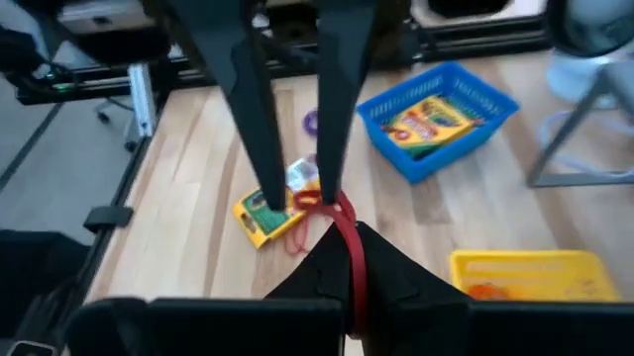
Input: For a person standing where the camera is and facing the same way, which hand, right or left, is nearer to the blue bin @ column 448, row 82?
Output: right
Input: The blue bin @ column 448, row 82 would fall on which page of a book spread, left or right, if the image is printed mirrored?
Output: left
